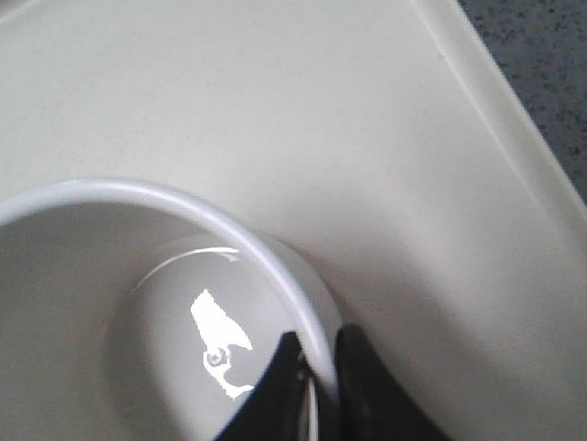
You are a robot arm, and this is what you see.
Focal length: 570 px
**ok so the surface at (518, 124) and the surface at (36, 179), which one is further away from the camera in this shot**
the surface at (36, 179)

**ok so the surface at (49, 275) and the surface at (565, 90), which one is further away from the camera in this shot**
the surface at (565, 90)

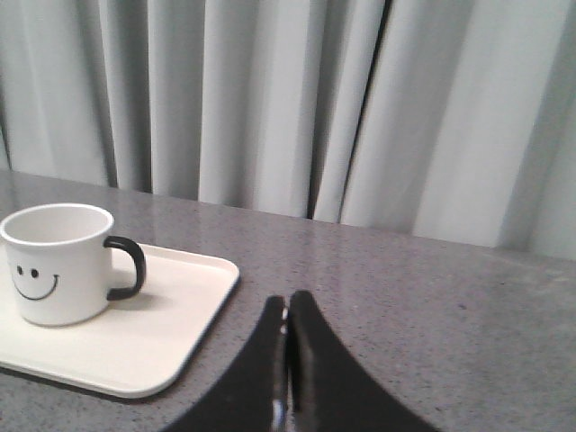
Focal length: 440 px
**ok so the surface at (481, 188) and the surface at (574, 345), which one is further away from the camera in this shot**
the surface at (481, 188)

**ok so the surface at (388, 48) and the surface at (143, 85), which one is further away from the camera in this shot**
the surface at (143, 85)

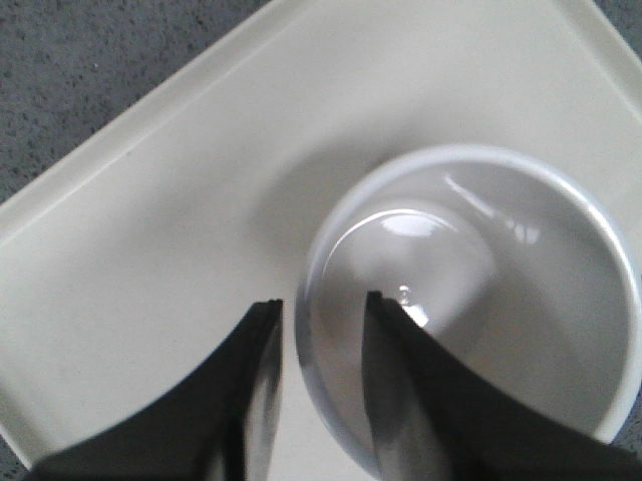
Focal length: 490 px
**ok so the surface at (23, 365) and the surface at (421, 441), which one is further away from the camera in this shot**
the surface at (23, 365)

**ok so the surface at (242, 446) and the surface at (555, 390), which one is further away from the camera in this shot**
the surface at (555, 390)

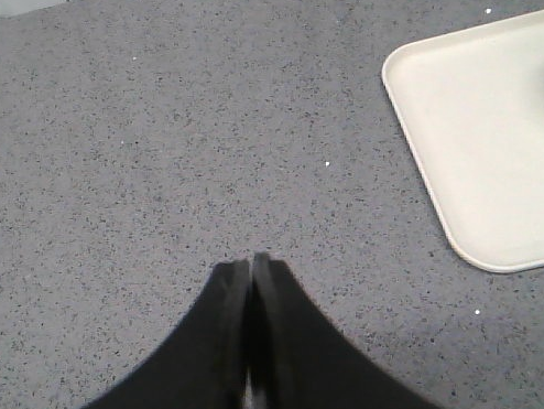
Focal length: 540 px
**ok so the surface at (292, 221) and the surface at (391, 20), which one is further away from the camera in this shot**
the surface at (391, 20)

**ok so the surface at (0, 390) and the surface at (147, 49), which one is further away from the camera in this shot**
the surface at (147, 49)

